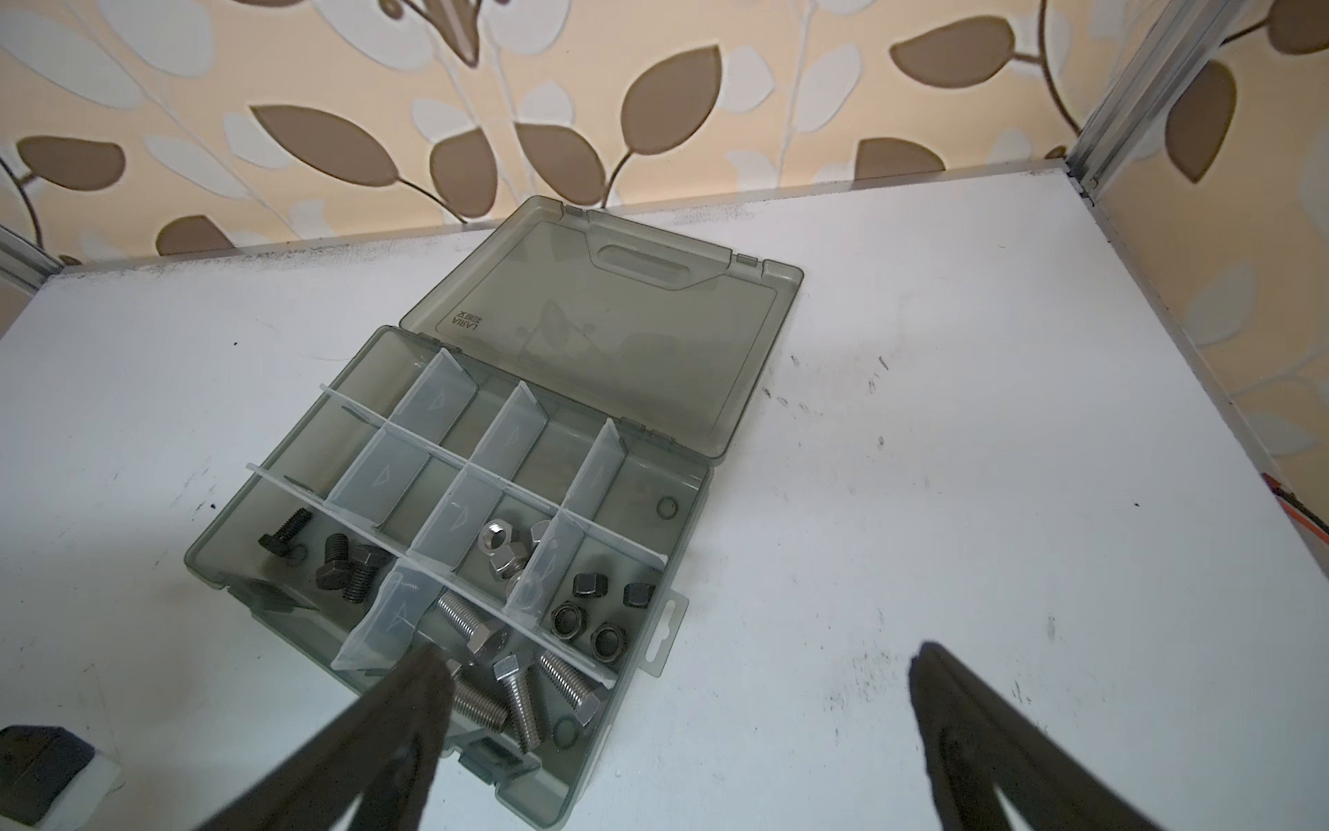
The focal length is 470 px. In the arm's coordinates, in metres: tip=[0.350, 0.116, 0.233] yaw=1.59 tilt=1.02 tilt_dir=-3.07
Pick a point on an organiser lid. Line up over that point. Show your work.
Organiser lid: at (630, 316)
Going straight down, the gripper lands at: (707, 693)
Offset right in the picture ≈ -0.059 m
Offset up in the picture ≈ 0.275 m
Picture right, in the arm's axes = (cos(yaw), sin(yaw)) = (cos(1.59), sin(1.59)) = (-0.019, 1.000)
Picture up, in the arm's axes = (-sin(yaw), cos(yaw)) = (-1.000, -0.019)
Move = offset right * picture right + offset up * picture up = -0.059 * (-0.019, 1.000) + 0.275 * (-1.000, -0.019) = (-0.274, -0.064) m
New position = tip + move = (0.350, 0.116) + (-0.274, -0.064) = (0.076, 0.052) m
Length of the move = sqrt((-0.274)^2 + (-0.064)^2) = 0.281 m
Lined up to begin with (within 0.02 m)? 0.281 >= 0.02, so no
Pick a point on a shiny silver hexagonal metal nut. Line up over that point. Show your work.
Shiny silver hexagonal metal nut: at (509, 558)
Going straight down, the gripper lands at: (707, 693)
Offset right in the picture ≈ -0.130 m
Offset up in the picture ≈ 0.075 m
Picture right, in the arm's axes = (cos(yaw), sin(yaw)) = (cos(1.59), sin(1.59)) = (-0.019, 1.000)
Picture up, in the arm's axes = (-sin(yaw), cos(yaw)) = (-1.000, -0.019)
Move = offset right * picture right + offset up * picture up = -0.130 * (-0.019, 1.000) + 0.075 * (-1.000, -0.019) = (-0.073, -0.131) m
New position = tip + move = (0.350, 0.116) + (-0.073, -0.131) = (0.277, -0.015) m
Length of the move = sqrt((-0.073)^2 + (-0.131)^2) = 0.150 m
Lined up to begin with (within 0.02 m)? 0.150 >= 0.02, so no
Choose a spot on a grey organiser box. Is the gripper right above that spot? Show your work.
Grey organiser box: at (551, 393)
Going straight down, the gripper lands at: (707, 693)
Offset right in the picture ≈ -0.107 m
Offset up in the picture ≈ 0.179 m
Picture right, in the arm's axes = (cos(yaw), sin(yaw)) = (cos(1.59), sin(1.59)) = (-0.019, 1.000)
Picture up, in the arm's axes = (-sin(yaw), cos(yaw)) = (-1.000, -0.019)
Move = offset right * picture right + offset up * picture up = -0.107 * (-0.019, 1.000) + 0.179 * (-1.000, -0.019) = (-0.177, -0.110) m
New position = tip + move = (0.350, 0.116) + (-0.177, -0.110) = (0.173, 0.006) m
Length of the move = sqrt((-0.177)^2 + (-0.110)^2) = 0.208 m
Lined up (within 0.02 m)? 0.208 >= 0.02, so no
